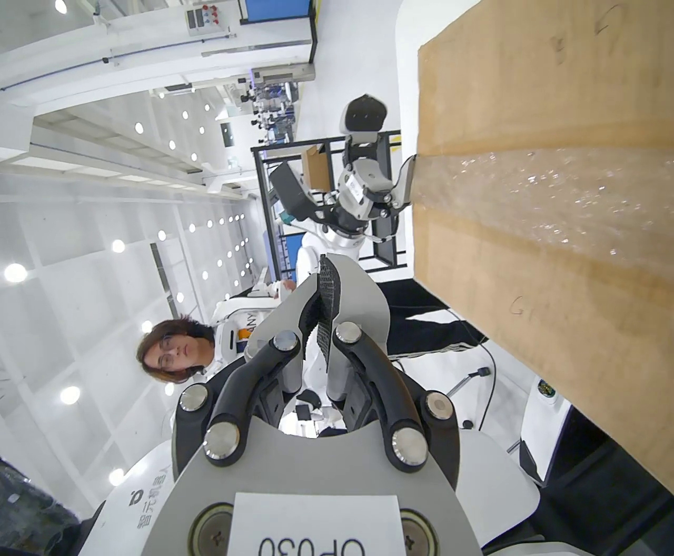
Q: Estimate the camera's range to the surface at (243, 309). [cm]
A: 89.1cm
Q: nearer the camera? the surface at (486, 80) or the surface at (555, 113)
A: the surface at (555, 113)
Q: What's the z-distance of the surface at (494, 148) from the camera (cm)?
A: 16.5cm
